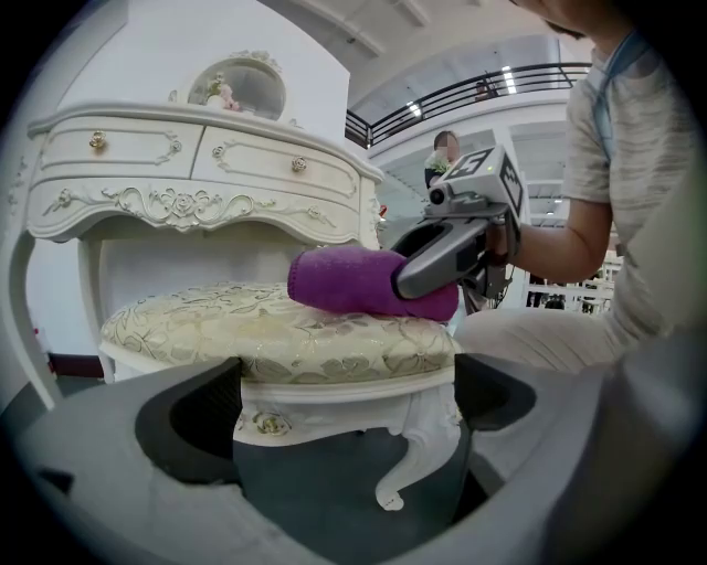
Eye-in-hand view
* **depth at pixel (423, 196):** 446.4 cm.
* **depth of pixel (396, 170):** 317.5 cm.
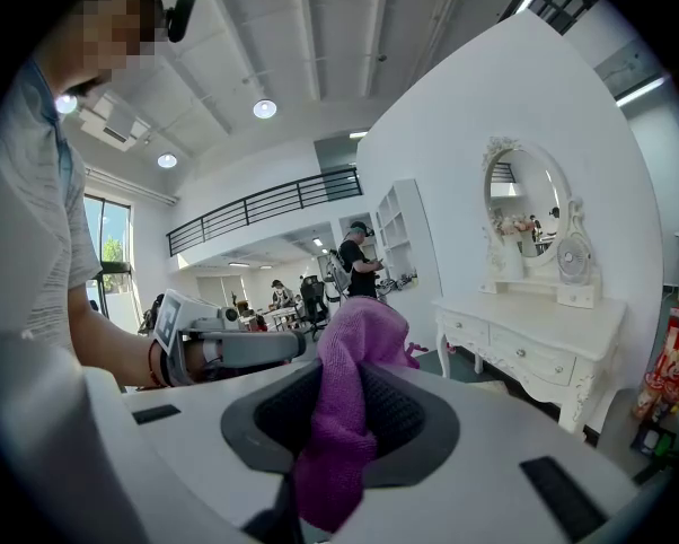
* **depth at the cloth @ (344, 410):** 8.7 cm.
* **depth of pixel (434, 269):** 162.4 cm.
